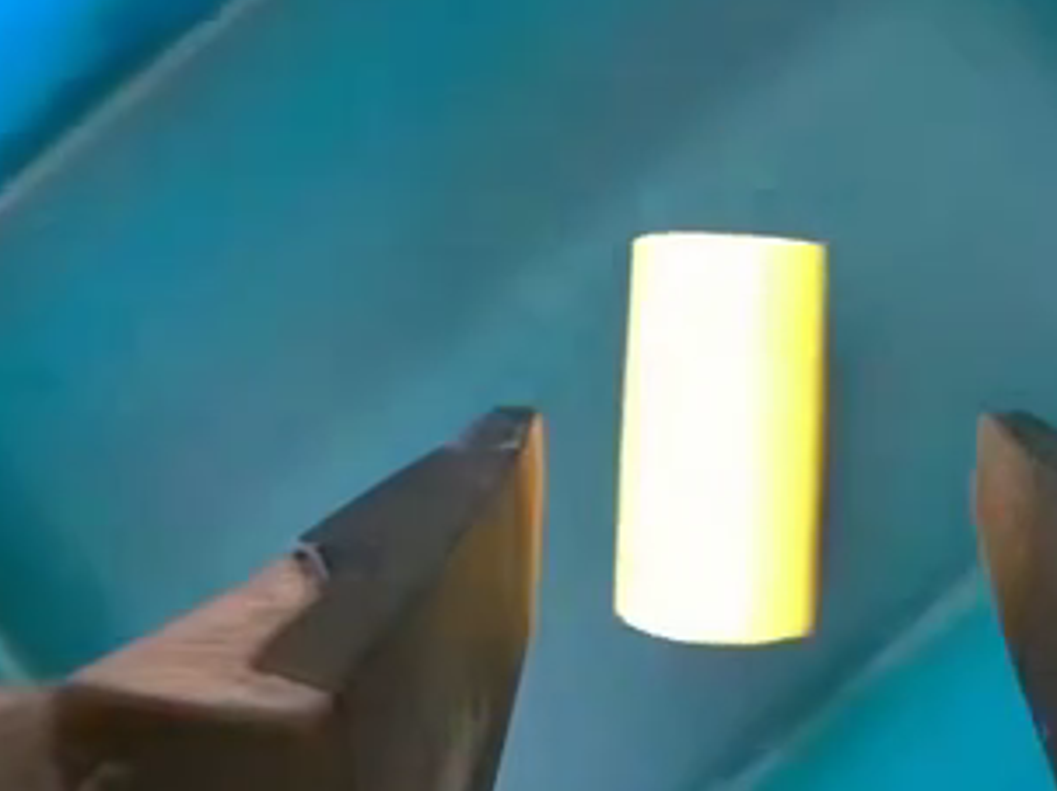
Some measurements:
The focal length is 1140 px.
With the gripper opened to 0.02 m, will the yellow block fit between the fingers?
no
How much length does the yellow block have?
0.067 m
